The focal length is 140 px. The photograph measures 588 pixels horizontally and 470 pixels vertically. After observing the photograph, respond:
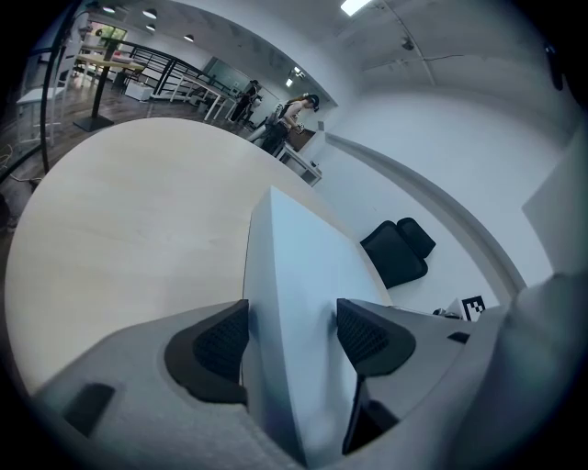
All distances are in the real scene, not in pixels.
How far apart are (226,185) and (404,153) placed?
163.6 cm

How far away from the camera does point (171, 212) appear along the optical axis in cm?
13.3

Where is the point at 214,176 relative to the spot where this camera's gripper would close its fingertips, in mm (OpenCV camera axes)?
(-157, -159, 125)

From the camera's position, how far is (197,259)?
12.7 cm

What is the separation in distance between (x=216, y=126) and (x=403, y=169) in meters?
3.864

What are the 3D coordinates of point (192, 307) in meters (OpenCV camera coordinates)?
(-0.086, 0.065, 0.096)

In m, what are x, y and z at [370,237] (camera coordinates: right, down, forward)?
(0.658, 0.045, 1.082)

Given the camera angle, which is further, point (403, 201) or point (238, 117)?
point (238, 117)

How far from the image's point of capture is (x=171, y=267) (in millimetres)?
102

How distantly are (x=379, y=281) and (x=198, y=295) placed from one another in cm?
69.9

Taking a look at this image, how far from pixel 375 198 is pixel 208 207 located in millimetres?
1566

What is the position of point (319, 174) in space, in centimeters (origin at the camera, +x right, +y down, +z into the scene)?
(44.6, -96.1, 221.4)

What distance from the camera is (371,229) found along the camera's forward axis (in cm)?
125.2

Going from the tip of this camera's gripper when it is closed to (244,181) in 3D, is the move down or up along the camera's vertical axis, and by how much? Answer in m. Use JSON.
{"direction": "up", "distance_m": 0.172}

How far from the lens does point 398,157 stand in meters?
1.102

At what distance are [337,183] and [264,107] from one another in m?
6.438

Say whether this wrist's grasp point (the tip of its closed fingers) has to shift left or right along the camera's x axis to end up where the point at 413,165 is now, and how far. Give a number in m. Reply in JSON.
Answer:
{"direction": "right", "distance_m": 1.087}

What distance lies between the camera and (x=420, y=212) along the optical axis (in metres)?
0.928

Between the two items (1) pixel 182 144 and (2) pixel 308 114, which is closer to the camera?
(1) pixel 182 144

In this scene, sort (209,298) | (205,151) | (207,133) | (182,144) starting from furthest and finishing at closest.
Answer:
(207,133) > (205,151) > (182,144) > (209,298)

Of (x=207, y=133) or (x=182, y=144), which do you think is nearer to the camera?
(x=182, y=144)

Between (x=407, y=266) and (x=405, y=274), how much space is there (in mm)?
56

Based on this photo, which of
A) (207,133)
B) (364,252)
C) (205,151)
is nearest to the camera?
(205,151)

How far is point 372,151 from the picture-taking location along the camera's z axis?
1421mm

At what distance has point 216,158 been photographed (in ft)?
0.928

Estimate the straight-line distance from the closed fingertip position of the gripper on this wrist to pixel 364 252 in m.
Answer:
0.705

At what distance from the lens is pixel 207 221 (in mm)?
165
